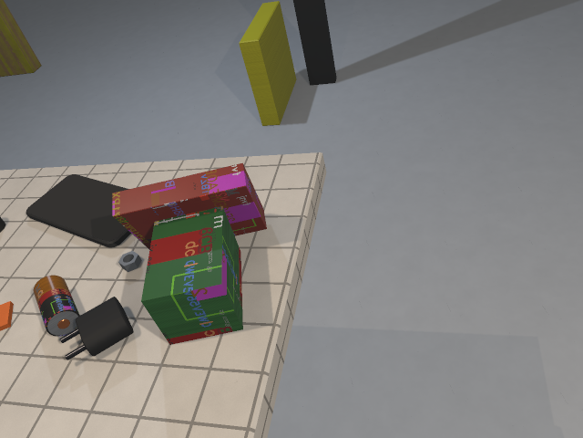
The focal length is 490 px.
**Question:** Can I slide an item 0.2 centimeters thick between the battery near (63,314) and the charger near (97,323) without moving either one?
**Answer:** Yes.

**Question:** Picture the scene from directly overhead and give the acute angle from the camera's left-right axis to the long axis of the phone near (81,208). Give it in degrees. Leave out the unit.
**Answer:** 31

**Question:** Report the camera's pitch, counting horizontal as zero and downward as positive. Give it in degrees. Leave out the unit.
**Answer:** 41

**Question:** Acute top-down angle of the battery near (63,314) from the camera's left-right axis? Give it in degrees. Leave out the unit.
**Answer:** 56

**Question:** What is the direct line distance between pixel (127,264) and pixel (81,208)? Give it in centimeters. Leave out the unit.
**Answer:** 11.9

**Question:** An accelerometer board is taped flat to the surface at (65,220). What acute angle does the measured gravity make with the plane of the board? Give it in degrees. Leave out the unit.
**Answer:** 89

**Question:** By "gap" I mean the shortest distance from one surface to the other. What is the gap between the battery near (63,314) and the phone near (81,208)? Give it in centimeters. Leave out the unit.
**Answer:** 5.1

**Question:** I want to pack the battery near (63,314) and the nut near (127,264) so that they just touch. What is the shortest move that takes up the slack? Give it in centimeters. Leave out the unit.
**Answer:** 4.6

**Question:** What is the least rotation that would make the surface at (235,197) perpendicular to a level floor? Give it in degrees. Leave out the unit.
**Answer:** 22

